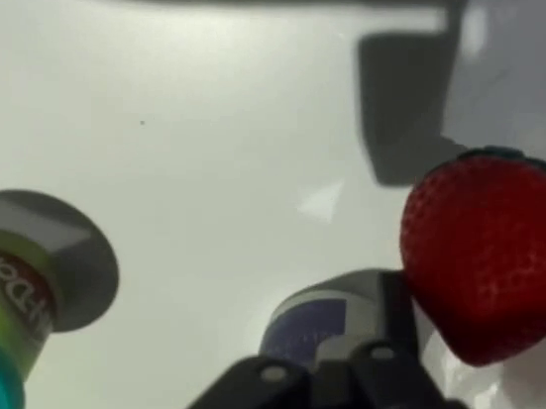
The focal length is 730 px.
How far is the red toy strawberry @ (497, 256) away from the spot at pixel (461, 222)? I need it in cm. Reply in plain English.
Roughly 1.1 cm in a straight line.
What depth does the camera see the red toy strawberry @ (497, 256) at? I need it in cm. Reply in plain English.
Its depth is about 14.5 cm.
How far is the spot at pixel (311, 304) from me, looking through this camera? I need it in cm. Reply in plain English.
Approximately 22.4 cm.
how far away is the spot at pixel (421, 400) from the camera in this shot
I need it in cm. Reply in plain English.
The depth is 10.5 cm.
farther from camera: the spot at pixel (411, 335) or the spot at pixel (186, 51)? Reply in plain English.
The spot at pixel (186, 51) is farther.
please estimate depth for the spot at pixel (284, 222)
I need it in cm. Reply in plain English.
Estimated at 22.0 cm.
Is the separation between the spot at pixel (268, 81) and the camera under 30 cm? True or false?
True.
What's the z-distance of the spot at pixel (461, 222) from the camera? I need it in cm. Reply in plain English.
I'd estimate 14.9 cm.
